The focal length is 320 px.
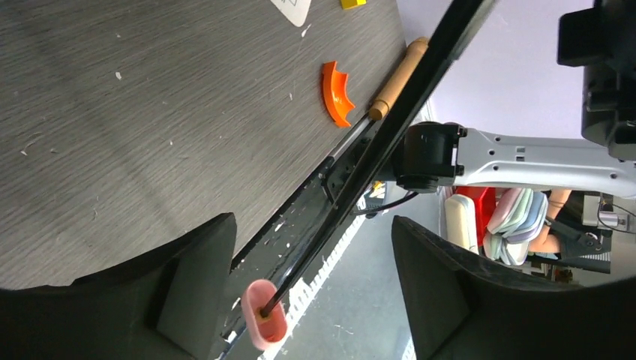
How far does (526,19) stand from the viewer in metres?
0.53

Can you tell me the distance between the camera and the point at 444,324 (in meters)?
0.09

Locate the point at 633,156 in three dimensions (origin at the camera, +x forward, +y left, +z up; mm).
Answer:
(174, -171, 13)

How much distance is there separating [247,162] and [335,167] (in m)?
0.15

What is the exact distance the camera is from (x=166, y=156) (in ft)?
0.89

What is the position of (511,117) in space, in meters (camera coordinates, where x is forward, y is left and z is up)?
(0.650, -0.391, 0.128)

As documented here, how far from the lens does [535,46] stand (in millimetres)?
552

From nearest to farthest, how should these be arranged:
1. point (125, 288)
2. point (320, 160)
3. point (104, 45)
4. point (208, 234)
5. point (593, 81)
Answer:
1. point (125, 288)
2. point (208, 234)
3. point (593, 81)
4. point (104, 45)
5. point (320, 160)

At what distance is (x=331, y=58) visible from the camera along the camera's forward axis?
1.457ft

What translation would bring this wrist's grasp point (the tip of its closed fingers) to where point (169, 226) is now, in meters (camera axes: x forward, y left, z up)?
(0.125, 0.123, -0.021)

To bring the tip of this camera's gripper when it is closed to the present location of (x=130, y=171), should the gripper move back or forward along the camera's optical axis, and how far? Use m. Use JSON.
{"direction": "forward", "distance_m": 0.099}

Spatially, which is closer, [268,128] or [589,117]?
[589,117]

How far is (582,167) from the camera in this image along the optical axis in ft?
1.11

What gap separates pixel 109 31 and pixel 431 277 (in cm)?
26.9

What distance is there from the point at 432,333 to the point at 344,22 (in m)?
0.46

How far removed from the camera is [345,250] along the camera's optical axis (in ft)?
1.57

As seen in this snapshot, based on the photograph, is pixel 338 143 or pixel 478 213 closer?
pixel 338 143

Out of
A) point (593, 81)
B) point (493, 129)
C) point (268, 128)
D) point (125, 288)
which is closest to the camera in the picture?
point (125, 288)

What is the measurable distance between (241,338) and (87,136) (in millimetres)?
239

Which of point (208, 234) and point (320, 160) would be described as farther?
point (320, 160)

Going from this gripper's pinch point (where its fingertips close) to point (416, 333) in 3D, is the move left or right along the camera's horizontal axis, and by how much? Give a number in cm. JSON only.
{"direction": "right", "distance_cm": 3.8}

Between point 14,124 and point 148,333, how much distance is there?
0.20 metres

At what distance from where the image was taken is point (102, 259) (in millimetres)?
235

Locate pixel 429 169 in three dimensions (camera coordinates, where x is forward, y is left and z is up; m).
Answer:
(0.395, -0.136, 0.013)

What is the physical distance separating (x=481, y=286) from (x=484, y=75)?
0.67m

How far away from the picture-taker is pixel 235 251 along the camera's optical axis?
328 mm

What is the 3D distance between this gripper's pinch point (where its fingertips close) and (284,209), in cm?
23.7
